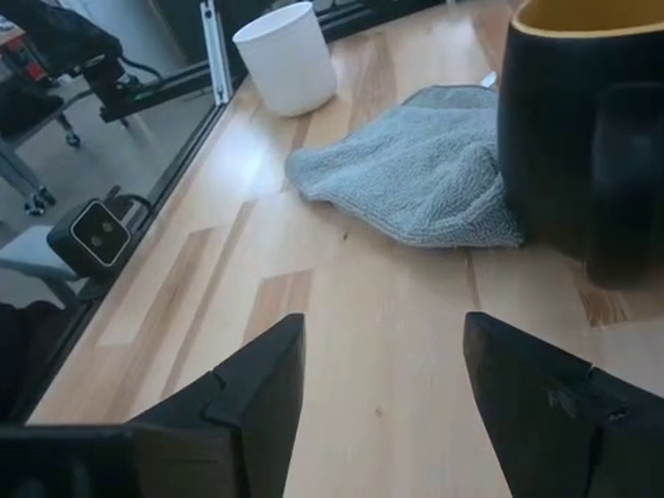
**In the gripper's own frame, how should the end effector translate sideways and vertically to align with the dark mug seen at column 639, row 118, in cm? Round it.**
Move the gripper 8 cm right and 5 cm up.

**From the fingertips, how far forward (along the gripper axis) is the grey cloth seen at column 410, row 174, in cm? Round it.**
About 19 cm along the axis.

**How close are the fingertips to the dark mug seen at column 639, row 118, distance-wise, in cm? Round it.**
10 cm.

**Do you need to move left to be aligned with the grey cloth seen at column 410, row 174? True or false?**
False

